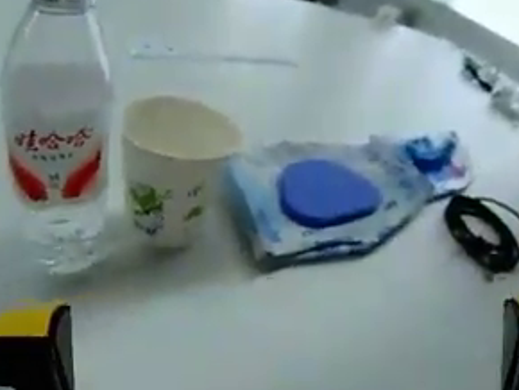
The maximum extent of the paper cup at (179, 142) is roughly 9.4 cm.
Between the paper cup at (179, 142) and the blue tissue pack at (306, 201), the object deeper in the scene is the blue tissue pack.
